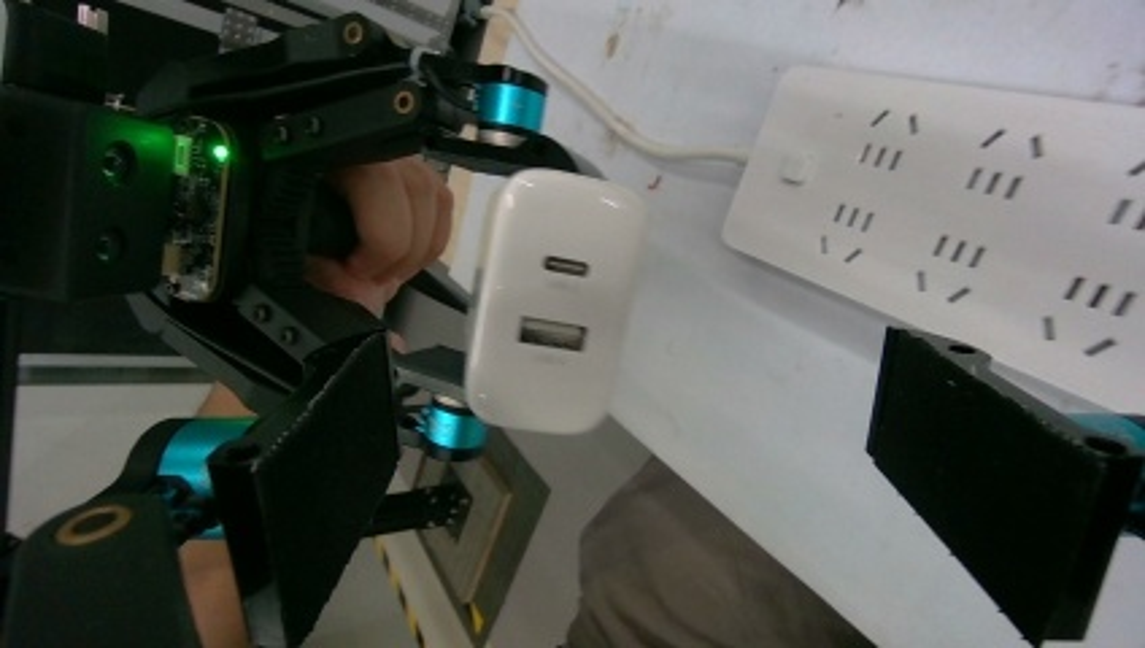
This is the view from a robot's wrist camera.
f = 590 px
**If you flipped this picture across its vertical axis, on which side of the power strip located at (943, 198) would the white charger be: left or right?**
Right.

**Imagine walking toward the camera from a point far beyond both objects along its line of sight. Which would you reach first, the power strip or the white charger?**
The power strip.

**In this frame rotated by 180 degrees, is the power strip to the right or left of the white charger?**
Left.

